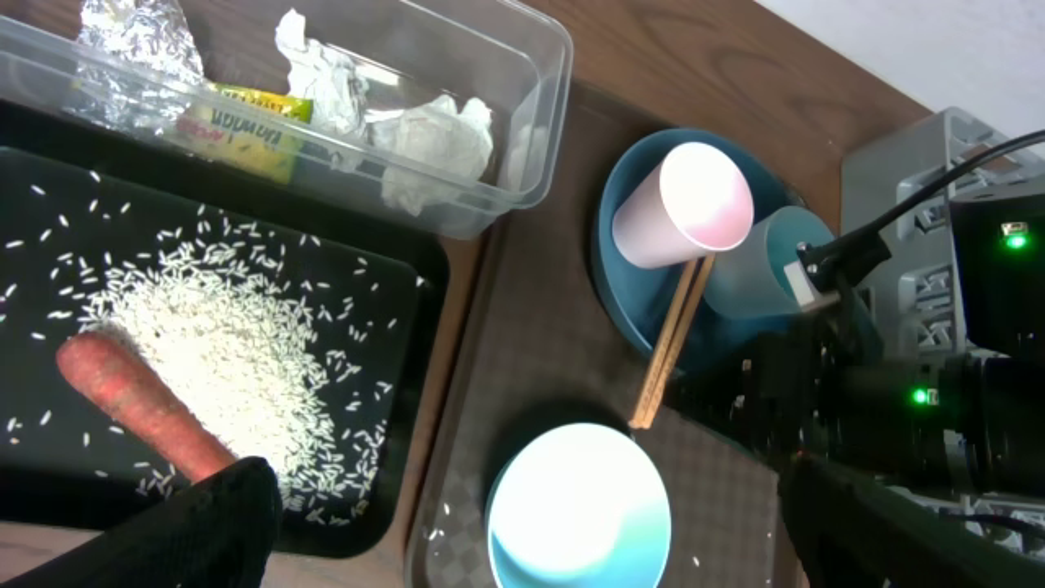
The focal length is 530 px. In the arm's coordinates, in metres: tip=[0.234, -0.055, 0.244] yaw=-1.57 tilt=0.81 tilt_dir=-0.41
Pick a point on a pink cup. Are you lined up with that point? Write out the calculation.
Pink cup: at (683, 218)
Where the gripper would land if lowered straight down: (360, 450)
Gap right in the picture ≈ 0.184 m
Gap up in the picture ≈ 0.151 m
Picture right, in the arm's axes = (cos(yaw), sin(yaw)) = (cos(-1.57), sin(-1.57)) = (0.001, -1.000)
Picture up, in the arm's axes = (-sin(yaw), cos(yaw)) = (1.000, 0.001)
Move = gap right × picture right + gap up × picture up = 0.184 × (0.001, -1.000) + 0.151 × (1.000, 0.001) = (0.151, -0.184) m
New position = tip + move = (0.234, -0.055) + (0.151, -0.184) = (0.385, -0.239) m
Length of the move = √(0.151² + (-0.184)²) = 0.238 m
Lined up (within 0.02 m)? 0.238 ≥ 0.02, so no
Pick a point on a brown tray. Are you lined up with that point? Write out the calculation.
Brown tray: at (549, 365)
Where the gripper would land if lowered straight down: (360, 450)
Gap right in the picture ≈ 0.124 m
Gap up in the picture ≈ 0.059 m
Picture right, in the arm's axes = (cos(yaw), sin(yaw)) = (cos(-1.57), sin(-1.57)) = (0.001, -1.000)
Picture up, in the arm's axes = (-sin(yaw), cos(yaw)) = (1.000, 0.001)
Move = gap right × picture right + gap up × picture up = 0.124 × (0.001, -1.000) + 0.059 × (1.000, 0.001) = (0.059, -0.124) m
New position = tip + move = (0.234, -0.055) + (0.059, -0.124) = (0.293, -0.179) m
Length of the move = √(0.059² + (-0.124)²) = 0.137 m
Lined up (within 0.02 m)? 0.137 ≥ 0.02, so no
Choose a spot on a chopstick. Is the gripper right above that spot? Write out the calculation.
Chopstick: at (691, 288)
Where the gripper would land if lowered straight down: (360, 450)
Gap right in the picture ≈ 0.216 m
Gap up in the picture ≈ 0.115 m
Picture right, in the arm's axes = (cos(yaw), sin(yaw)) = (cos(-1.57), sin(-1.57)) = (0.001, -1.000)
Picture up, in the arm's axes = (-sin(yaw), cos(yaw)) = (1.000, 0.001)
Move = gap right × picture right + gap up × picture up = 0.216 × (0.001, -1.000) + 0.115 × (1.000, 0.001) = (0.115, -0.216) m
New position = tip + move = (0.234, -0.055) + (0.115, -0.216) = (0.349, -0.271) m
Length of the move = √(0.115² + (-0.216)²) = 0.245 m
Lined up (within 0.02 m)? 0.245 ≥ 0.02, so no
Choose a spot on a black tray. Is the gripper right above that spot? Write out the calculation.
Black tray: at (56, 149)
Where the gripper would land if lowered straight down: (360, 450)
Gap right in the picture ≈ -0.180 m
Gap up in the picture ≈ 0.160 m
Picture right, in the arm's axes = (cos(yaw), sin(yaw)) = (cos(-1.57), sin(-1.57)) = (0.001, -1.000)
Picture up, in the arm's axes = (-sin(yaw), cos(yaw)) = (1.000, 0.001)
Move = gap right × picture right + gap up × picture up = -0.180 × (0.001, -1.000) + 0.160 × (1.000, 0.001) = (0.160, 0.180) m
New position = tip + move = (0.234, -0.055) + (0.160, 0.180) = (0.394, 0.125) m
Length of the move = √(0.160² + 0.180²) = 0.241 m
Lined up (within 0.02 m)? 0.241 ≥ 0.02, so no
